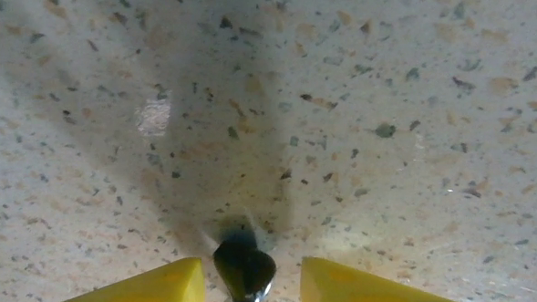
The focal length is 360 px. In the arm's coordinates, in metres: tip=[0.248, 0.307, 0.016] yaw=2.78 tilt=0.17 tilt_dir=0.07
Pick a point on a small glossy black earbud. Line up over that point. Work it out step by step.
Small glossy black earbud: pixel (245, 271)
Going straight down, the gripper lands at: (251, 275)
Offset right in the image ≈ 0.000 m
Offset up in the image ≈ 0.006 m
Image right, in the arm's axes = (cos(yaw), sin(yaw)) = (cos(2.78), sin(2.78)) = (-0.935, 0.354)
Image up, in the arm's axes = (-sin(yaw), cos(yaw)) = (-0.354, -0.935)
Move = offset right · image right + offset up · image up = 0.000 · (-0.935, 0.354) + 0.006 · (-0.354, -0.935) = (-0.002, -0.006) m
Goal = tip + move = (0.248, 0.307) + (-0.002, -0.006) = (0.246, 0.301) m
Distance to move = √((-0.002)² + (-0.006)²) = 0.006 m
Lined up already (within 0.02 m)? 0.006 < 0.02, so yes
